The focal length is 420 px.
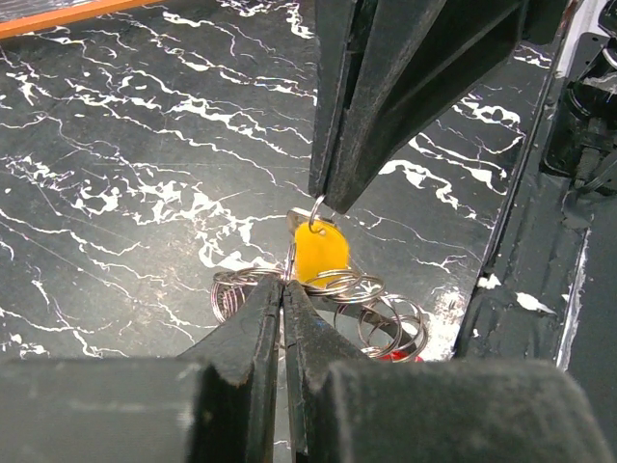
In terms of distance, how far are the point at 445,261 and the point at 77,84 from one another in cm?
41.5

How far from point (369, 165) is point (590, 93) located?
0.371 metres

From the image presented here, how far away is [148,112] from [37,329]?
23.0 centimetres

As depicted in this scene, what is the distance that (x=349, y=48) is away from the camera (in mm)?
109

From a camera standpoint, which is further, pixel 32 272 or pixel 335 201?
pixel 32 272

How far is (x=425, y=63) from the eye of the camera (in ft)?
0.394

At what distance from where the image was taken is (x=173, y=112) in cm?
41.9

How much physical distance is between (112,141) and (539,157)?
41.0 cm

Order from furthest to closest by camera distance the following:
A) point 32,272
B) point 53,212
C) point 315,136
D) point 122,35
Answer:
1. point 122,35
2. point 53,212
3. point 32,272
4. point 315,136

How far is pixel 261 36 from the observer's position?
1.546 ft

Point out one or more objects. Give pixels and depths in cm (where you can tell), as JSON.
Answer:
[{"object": "yellow key", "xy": [320, 254], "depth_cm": 14.7}, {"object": "keyring", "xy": [356, 289]}]

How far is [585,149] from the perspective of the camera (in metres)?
0.393

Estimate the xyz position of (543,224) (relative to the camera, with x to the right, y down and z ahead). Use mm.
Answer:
(204, -6, 371)

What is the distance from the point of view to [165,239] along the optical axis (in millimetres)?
354

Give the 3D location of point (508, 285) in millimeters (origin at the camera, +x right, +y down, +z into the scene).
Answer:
(162, 44, 345)

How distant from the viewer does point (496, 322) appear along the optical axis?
33.1 centimetres

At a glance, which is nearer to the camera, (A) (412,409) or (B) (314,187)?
(A) (412,409)

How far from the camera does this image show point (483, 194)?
38.1 cm
